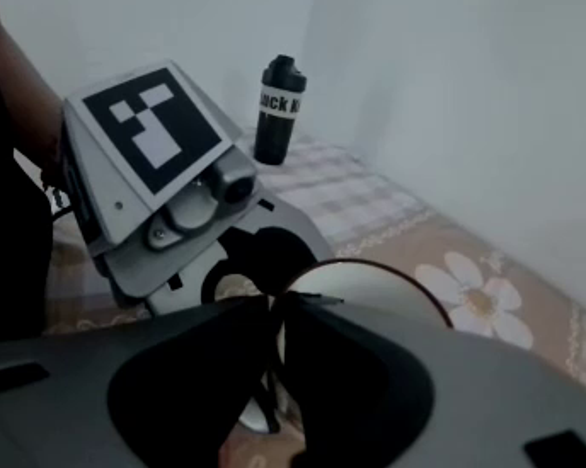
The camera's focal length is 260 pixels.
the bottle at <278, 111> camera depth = 17 in
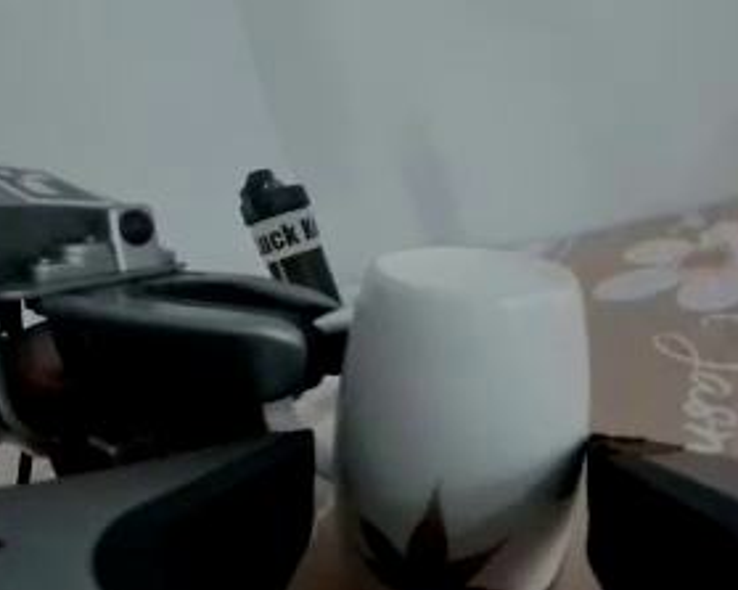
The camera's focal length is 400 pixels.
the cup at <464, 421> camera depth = 3 in
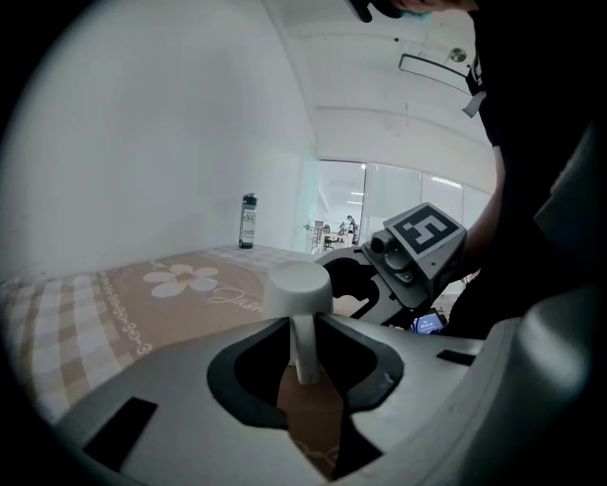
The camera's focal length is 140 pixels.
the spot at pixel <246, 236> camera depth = 26 in
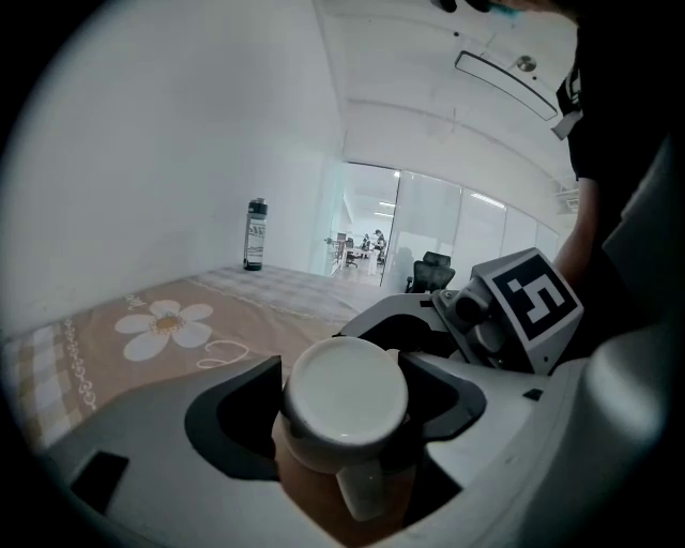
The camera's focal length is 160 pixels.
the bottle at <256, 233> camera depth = 21 in
